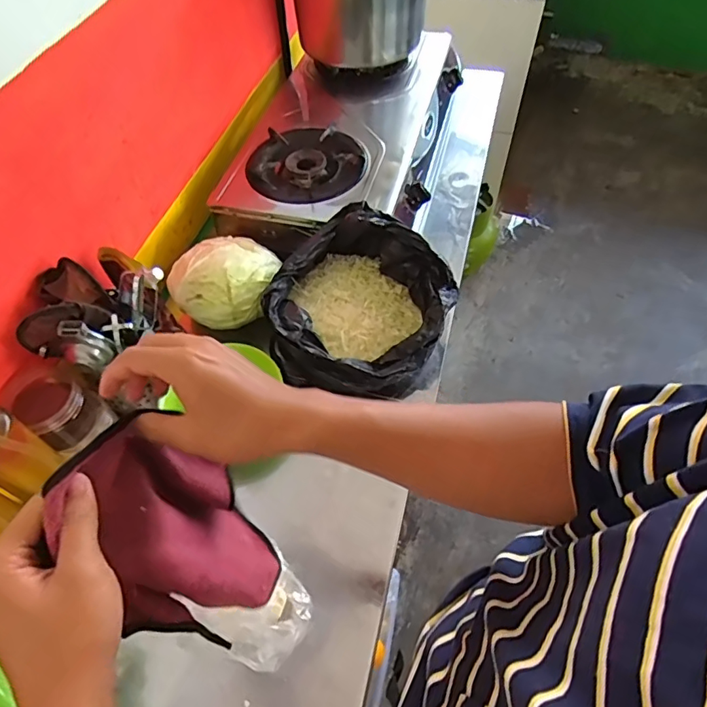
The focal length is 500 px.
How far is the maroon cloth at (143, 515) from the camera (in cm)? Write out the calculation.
Endpoints: (67, 462), (230, 648)
Physical size ≈ 20.9 cm
Apparent size = √((230 − 67)² + (648 − 462)²) = 247 px
Distance = focal length × physical size ÷ apparent size = 500 × 20.9 ÷ 247 = 42.3 cm
